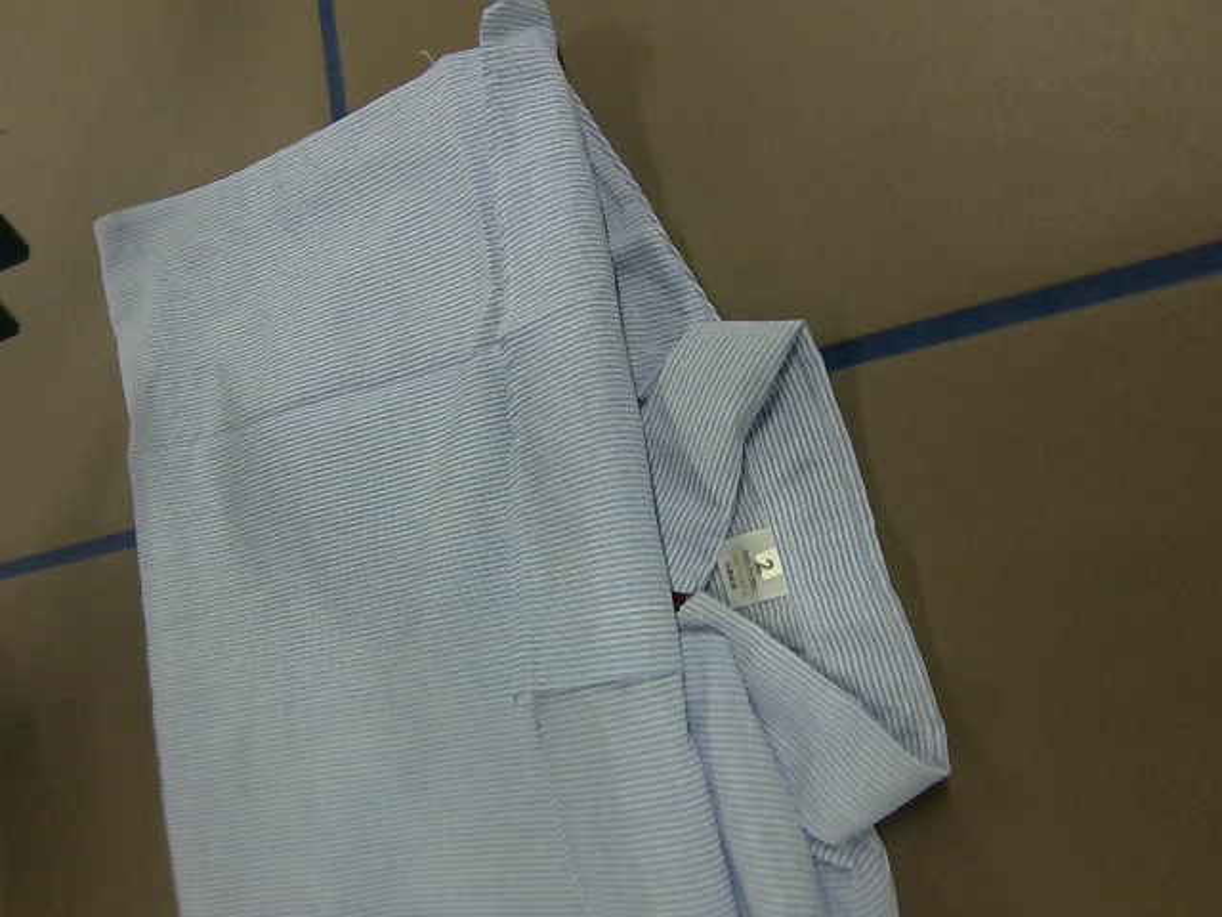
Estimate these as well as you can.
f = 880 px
how wide would u say the label @ (749, 558) is
(in millimeters)
Answer: 22 millimeters
